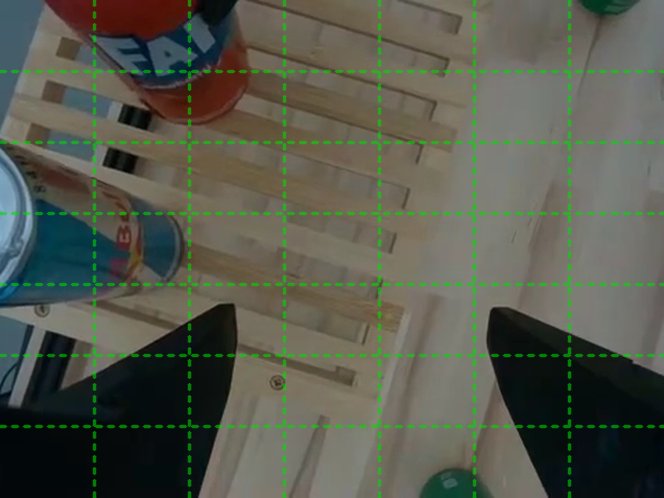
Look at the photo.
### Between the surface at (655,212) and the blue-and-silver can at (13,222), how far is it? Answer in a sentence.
The blue-and-silver can at (13,222) and the surface at (655,212) sit about 502 mm from each other.

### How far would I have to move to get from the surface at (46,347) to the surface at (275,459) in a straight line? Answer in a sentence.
Going straight from the surface at (46,347) to the surface at (275,459) covers 230 mm.

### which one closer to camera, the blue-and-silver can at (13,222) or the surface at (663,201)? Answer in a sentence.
In the comparison between the blue-and-silver can at (13,222) and the surface at (663,201), the closer to the camera is the blue-and-silver can at (13,222).

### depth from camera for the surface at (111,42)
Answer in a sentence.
In camera coordinates, the surface at (111,42) has a depth of 165 mm.

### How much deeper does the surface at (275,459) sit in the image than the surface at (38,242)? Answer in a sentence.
The front-to-back separation from the surface at (38,242) back to the surface at (275,459) is 285 mm.

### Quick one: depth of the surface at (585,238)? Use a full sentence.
The distance between the camera and the surface at (585,238) comes out to 424 mm.

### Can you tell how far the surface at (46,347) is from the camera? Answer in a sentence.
From the lens, the surface at (46,347) is about 398 mm away.

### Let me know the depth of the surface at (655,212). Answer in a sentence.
In this image, the depth of the surface at (655,212) is roughly 426 mm.

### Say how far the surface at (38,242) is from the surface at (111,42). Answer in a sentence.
The distance from the surface at (38,242) to the surface at (111,42) is 85 mm.

